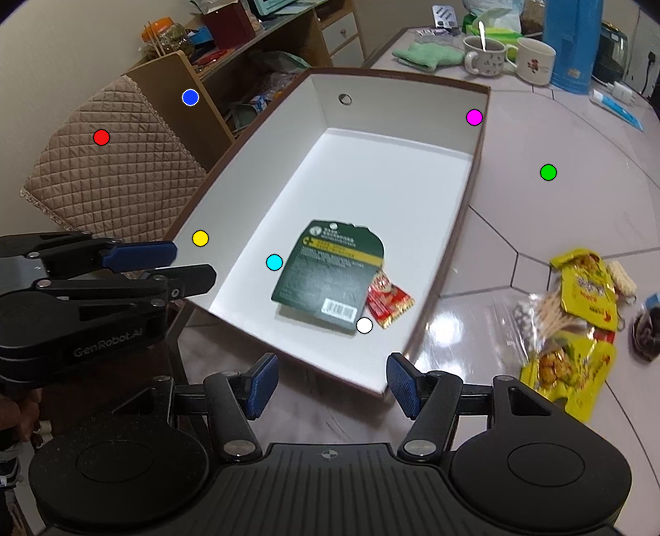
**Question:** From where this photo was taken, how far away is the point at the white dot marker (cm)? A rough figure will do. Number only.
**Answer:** 30

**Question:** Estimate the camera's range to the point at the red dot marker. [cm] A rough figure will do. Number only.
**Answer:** 57

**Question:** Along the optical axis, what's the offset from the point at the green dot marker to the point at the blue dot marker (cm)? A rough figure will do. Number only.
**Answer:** 33

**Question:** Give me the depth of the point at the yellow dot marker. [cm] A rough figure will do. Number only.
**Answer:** 31

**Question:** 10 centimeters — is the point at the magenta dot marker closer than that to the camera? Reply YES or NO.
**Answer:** NO

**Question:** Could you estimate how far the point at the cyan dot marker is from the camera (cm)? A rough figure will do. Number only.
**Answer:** 36

